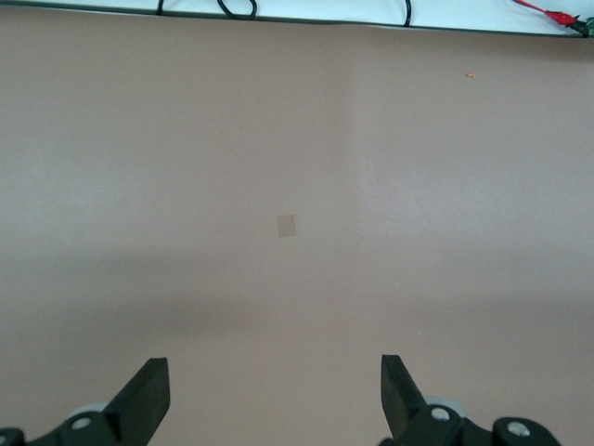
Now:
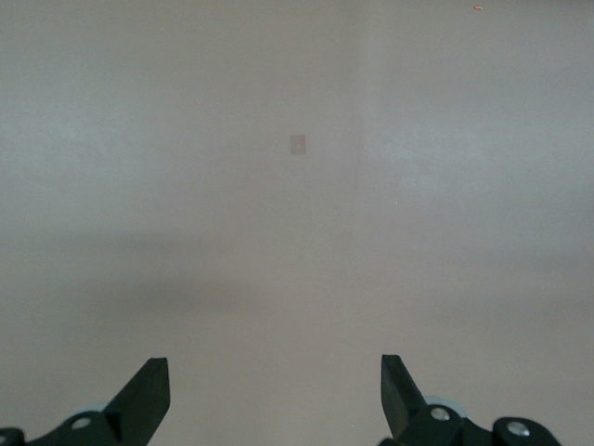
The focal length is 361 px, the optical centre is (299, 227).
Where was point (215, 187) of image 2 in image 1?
[196, 276]
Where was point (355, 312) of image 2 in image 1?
[359, 407]
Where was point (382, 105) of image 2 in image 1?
[376, 179]
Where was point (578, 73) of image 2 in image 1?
[578, 138]
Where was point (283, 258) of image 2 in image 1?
[275, 351]
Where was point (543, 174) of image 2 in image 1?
[552, 243]
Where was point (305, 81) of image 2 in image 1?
[291, 157]
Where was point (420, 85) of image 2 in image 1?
[415, 156]
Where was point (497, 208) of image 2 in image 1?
[506, 283]
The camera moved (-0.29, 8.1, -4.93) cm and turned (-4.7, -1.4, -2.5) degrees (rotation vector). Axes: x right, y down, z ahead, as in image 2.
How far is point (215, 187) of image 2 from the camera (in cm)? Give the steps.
Same point in image 1: (196, 276)
Lens distortion: small
Without the rotation = (196, 276) rotated by (4.7, 1.4, 2.5) degrees = (205, 242)
Shift in y = 242 - 187 = 55 px
Pixels from centre = 242 - 227 = 15 px
Depth = (focal length × move down - pixels from centre × move ahead) / shift = (361 × 8.1 - 15 × (-4.93)) / 55 = (2924.1 - (-73.95)) / 55 = 2998.05 / 55 = 54.5 cm
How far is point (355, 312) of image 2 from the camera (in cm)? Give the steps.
Same point in image 1: (359, 407)
Lens distortion: small
Without the rotation = (359, 407) rotated by (4.7, 1.4, 2.5) degrees = (359, 375)
Shift in y = 375 - 312 = 63 px
Pixels from centre = 375 - 227 = 148 px
Depth = (focal length × move down - pixels from centre × move ahead) / shift = (361 × 8.1 - 148 × (-4.93)) / 63 = (2924.1 - (-729.64)) / 63 = 3653.74 / 63 = 58.0 cm
